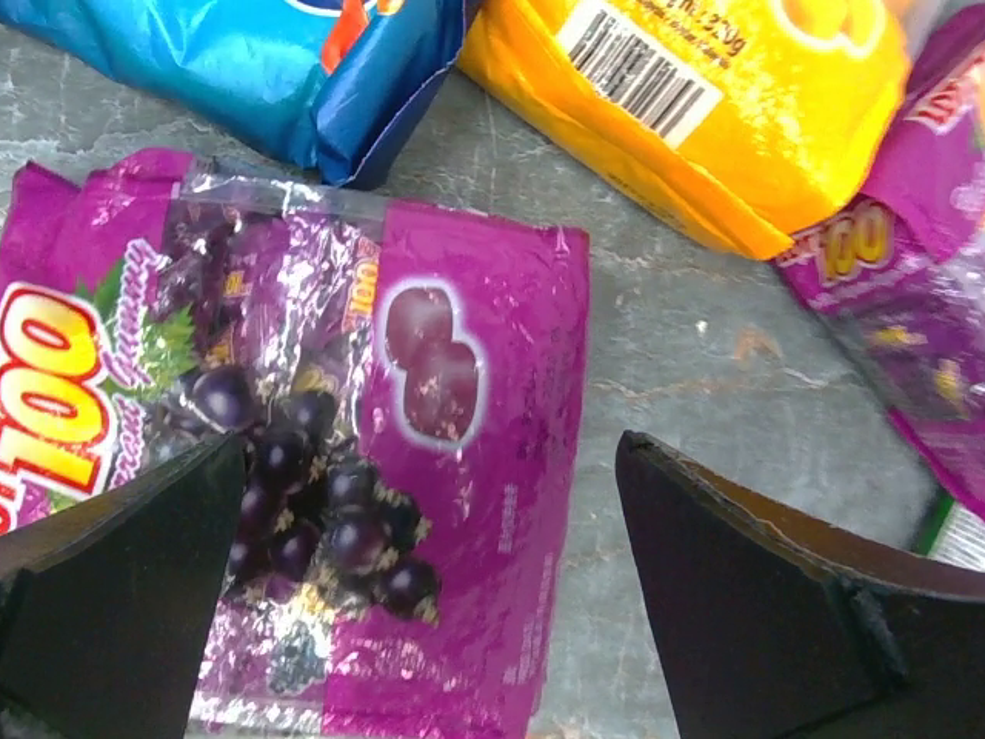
**Question:** From the gripper's fingertips, which is farther away: the purple grape bag at [939, 276] or the blue bag at [314, 76]?
**Answer:** The purple grape bag.

**Question:** Which object is farther from the gripper's fingertips in 3D space, the orange bag at [722, 100] or the glossy purple grape-printed pouch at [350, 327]?
**Answer:** The orange bag.

